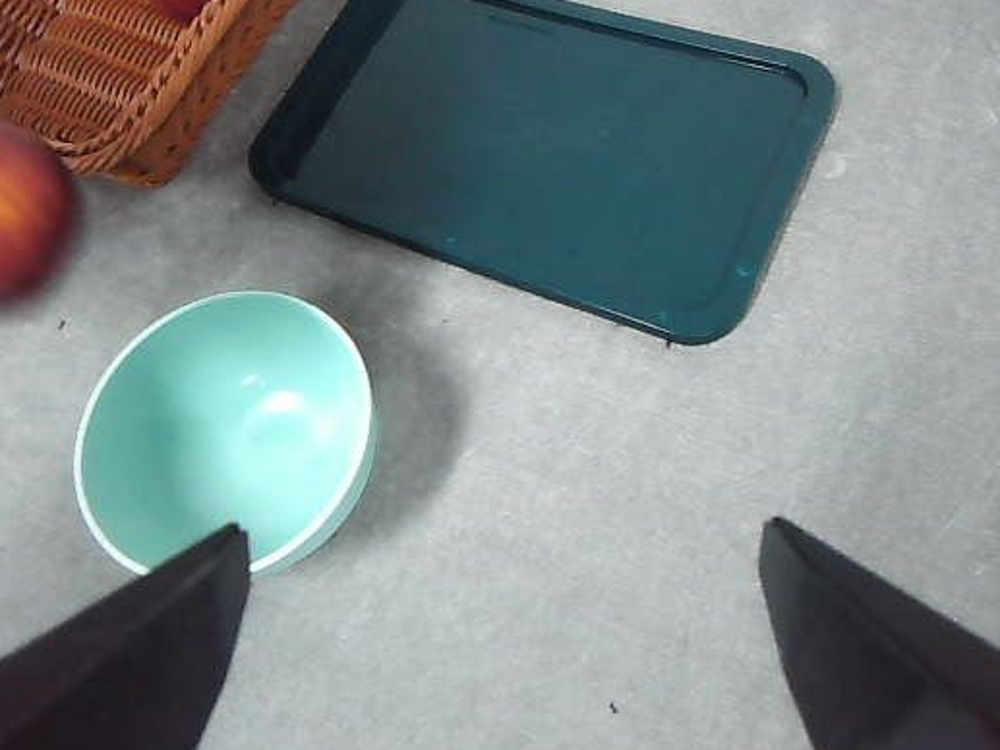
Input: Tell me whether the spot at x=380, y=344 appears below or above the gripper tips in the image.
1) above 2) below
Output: 1) above
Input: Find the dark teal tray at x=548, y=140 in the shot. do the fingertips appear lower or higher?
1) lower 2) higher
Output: 1) lower
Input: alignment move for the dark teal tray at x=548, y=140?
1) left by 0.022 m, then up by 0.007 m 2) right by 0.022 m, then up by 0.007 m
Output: 2) right by 0.022 m, then up by 0.007 m
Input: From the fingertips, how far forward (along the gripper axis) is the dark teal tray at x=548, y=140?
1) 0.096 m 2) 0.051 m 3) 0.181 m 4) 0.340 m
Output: 4) 0.340 m
